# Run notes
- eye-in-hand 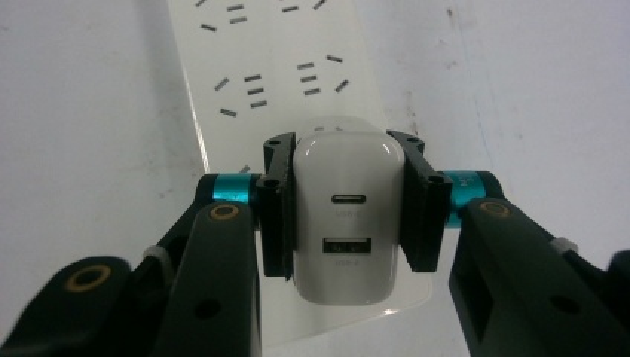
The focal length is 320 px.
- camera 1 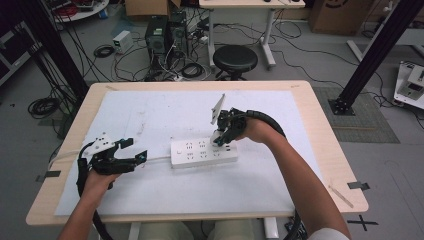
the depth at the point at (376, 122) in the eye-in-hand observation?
14.9 cm.
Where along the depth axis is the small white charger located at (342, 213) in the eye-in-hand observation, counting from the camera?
9.5 cm.
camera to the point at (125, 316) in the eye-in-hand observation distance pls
5.4 cm.
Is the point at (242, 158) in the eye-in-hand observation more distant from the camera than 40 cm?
No.
